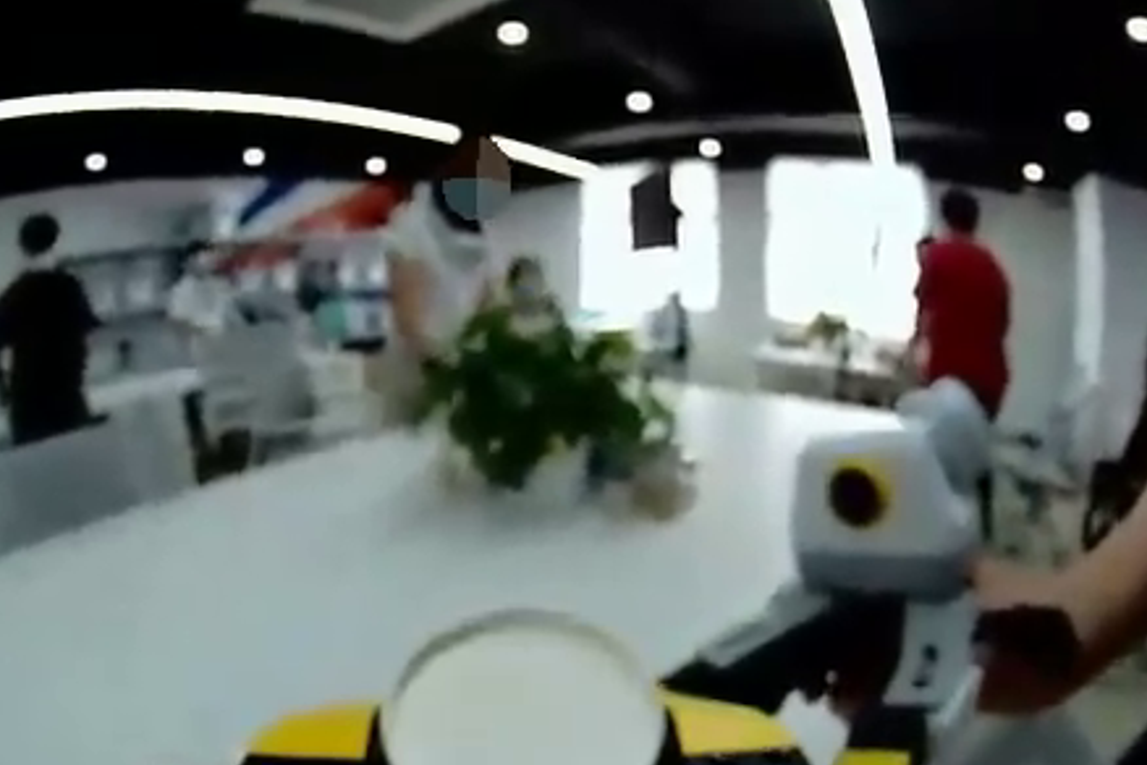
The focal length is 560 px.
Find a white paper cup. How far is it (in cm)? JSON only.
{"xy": [522, 727], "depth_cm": 9.7}
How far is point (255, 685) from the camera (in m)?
0.49
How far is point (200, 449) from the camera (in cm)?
265.2
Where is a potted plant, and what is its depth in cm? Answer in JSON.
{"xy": [540, 402], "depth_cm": 76.7}
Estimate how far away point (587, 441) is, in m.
0.85
